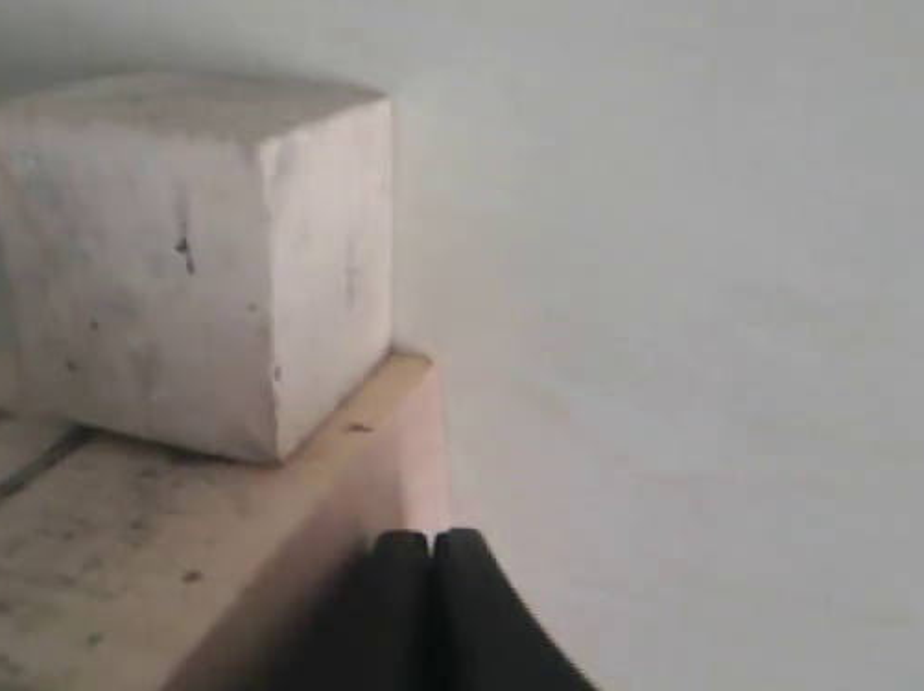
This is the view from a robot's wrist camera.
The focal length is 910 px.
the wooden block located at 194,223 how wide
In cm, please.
5.3 cm.
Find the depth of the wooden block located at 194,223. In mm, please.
101 mm.
